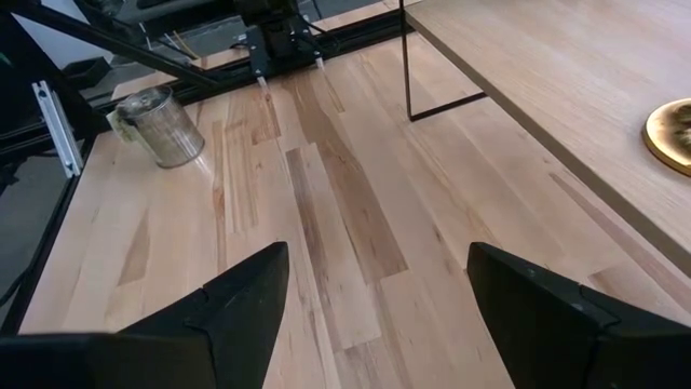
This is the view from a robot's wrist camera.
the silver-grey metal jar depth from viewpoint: 46.8 cm
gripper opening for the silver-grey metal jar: 7.1 cm
